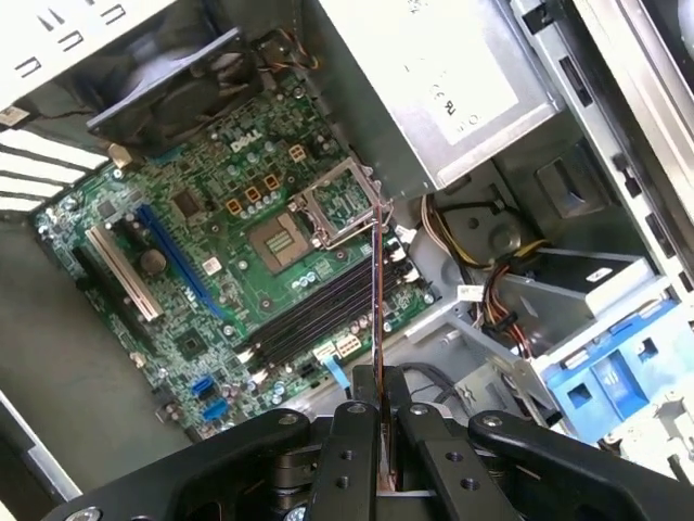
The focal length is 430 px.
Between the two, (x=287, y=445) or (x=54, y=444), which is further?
(x=54, y=444)

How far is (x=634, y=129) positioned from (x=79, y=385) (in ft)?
1.212

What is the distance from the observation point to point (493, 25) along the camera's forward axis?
0.711 feet

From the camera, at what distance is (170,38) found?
20.8 cm

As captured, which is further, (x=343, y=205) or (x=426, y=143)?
(x=343, y=205)

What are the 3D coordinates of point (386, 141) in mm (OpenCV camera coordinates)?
(23, -74, 256)

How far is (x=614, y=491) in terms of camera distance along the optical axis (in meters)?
0.080

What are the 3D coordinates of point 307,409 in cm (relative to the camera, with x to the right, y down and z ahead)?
(-3.7, 13.1, 39.0)

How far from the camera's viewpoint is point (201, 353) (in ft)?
1.187

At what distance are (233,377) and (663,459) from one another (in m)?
0.304

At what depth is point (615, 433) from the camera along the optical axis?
0.239 metres

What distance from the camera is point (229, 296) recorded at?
1.181 ft

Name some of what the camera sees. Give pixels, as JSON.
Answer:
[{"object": "ram", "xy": [377, 292]}]

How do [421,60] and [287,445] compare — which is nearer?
[287,445]

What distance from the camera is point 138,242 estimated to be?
13.63 inches

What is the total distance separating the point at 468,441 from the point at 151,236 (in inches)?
12.52

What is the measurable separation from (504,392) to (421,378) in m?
0.078

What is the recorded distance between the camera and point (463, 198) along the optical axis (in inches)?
14.81
